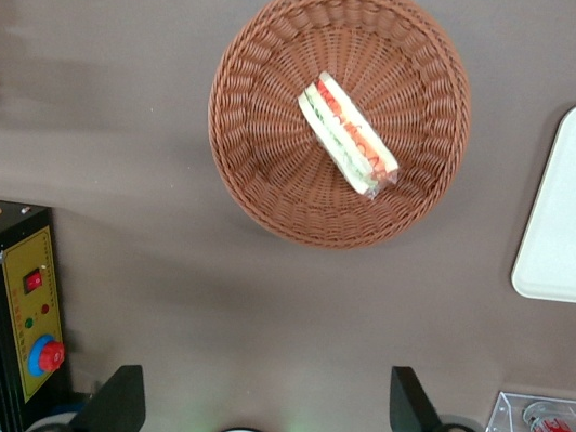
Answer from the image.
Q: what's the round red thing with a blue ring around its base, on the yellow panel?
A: a push button
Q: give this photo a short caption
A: wrapped sandwich in a wicker basket
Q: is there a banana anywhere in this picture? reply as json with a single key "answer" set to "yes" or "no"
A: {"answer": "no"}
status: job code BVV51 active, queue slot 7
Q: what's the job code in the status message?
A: BVV51
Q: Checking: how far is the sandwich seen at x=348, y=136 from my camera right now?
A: 44.2 centimetres
